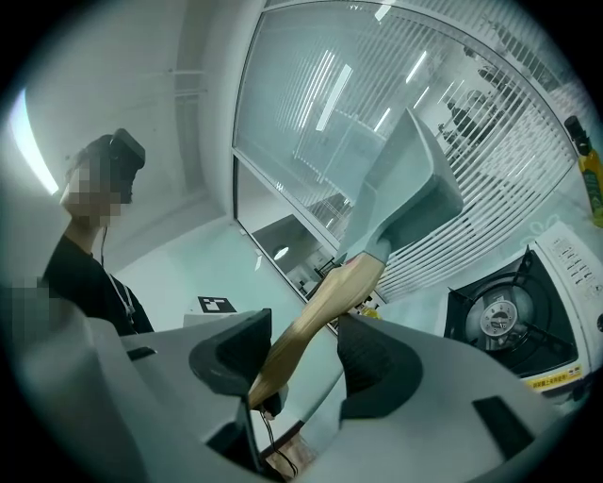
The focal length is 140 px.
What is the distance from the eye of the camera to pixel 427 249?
45.6 cm

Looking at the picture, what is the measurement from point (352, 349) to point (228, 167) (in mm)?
1505

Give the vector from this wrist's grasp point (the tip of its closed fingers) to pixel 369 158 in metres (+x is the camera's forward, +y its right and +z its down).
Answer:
(0.371, 0.265, -0.373)

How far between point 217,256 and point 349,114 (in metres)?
1.616

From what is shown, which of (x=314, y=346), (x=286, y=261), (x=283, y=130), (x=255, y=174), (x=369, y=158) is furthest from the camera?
(x=286, y=261)

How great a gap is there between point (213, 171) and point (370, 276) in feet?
6.389

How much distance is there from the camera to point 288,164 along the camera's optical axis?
749 millimetres

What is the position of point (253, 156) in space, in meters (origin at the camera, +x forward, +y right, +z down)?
(0.900, -0.351, -0.610)

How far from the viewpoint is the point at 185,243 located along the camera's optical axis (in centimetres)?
135.3

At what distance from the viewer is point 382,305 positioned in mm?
672

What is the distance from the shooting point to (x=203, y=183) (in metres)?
1.931

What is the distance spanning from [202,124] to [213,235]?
52.66 inches

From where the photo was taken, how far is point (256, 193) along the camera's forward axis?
1.633 metres

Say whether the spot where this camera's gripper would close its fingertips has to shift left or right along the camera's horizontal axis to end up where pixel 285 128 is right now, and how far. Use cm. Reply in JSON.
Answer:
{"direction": "left", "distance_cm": 8.3}

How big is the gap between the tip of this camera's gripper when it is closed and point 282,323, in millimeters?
1391

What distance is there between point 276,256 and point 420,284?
3189 millimetres

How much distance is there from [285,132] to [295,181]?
10.78 inches

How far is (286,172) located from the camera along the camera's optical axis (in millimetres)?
787

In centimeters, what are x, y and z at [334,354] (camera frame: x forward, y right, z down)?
(122.5, 31.6, 115.4)

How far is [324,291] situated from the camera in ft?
0.316

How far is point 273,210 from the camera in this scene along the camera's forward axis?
2.016 metres

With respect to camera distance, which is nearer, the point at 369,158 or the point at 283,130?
the point at 369,158

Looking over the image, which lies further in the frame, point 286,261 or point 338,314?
point 286,261

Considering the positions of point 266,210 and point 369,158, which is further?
point 266,210

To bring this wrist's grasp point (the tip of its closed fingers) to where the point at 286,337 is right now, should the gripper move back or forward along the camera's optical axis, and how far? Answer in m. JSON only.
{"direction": "back", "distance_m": 0.020}

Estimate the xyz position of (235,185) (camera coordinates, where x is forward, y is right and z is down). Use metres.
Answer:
(1.308, -0.687, -0.569)

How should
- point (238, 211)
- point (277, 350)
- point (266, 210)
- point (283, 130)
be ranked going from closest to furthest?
point (277, 350)
point (283, 130)
point (238, 211)
point (266, 210)
